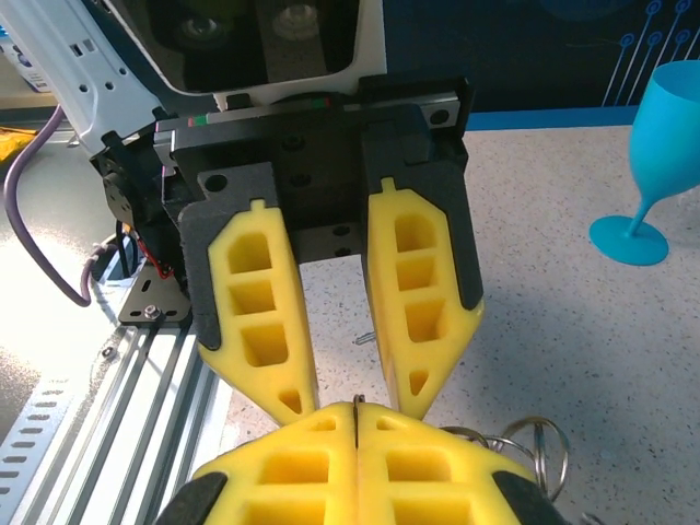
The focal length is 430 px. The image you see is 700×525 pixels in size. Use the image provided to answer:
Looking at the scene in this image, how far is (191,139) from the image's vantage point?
0.400 ft

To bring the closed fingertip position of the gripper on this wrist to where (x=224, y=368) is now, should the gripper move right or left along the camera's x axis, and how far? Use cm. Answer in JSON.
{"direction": "left", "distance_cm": 3.2}

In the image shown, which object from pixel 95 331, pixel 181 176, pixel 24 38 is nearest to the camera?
pixel 181 176

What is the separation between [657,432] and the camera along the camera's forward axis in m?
0.308

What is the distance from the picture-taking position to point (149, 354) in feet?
1.254

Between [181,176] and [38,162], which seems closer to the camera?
[181,176]

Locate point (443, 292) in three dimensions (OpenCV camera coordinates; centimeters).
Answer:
(2.3, 0.7, 11.0)

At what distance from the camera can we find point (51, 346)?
39.4 cm

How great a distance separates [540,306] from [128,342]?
381 millimetres

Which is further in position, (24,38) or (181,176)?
(24,38)

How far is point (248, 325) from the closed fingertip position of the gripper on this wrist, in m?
0.036

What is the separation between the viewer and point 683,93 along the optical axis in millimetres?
353

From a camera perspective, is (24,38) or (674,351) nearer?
(24,38)

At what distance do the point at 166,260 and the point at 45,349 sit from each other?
5.28 inches

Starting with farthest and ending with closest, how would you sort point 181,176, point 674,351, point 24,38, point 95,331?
point 95,331 → point 674,351 → point 24,38 → point 181,176

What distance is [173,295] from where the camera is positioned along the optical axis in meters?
0.417

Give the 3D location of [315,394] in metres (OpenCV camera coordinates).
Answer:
(-0.009, 0.032, 0.109)

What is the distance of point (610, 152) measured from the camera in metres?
0.559

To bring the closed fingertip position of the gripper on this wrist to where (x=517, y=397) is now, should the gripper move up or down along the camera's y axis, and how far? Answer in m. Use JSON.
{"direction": "down", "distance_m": 0.068}

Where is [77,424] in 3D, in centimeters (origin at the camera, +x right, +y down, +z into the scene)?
(-21.9, 12.6, 33.8)

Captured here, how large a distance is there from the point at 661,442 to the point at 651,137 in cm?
23.5

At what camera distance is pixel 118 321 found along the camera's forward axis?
40.4 cm

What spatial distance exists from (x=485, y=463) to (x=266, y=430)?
0.956 feet

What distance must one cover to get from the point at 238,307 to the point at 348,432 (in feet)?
0.162

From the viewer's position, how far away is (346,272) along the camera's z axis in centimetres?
43.7

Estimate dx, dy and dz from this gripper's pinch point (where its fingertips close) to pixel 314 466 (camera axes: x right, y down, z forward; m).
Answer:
(-0.008, -0.001, -0.021)

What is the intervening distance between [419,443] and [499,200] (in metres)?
0.473
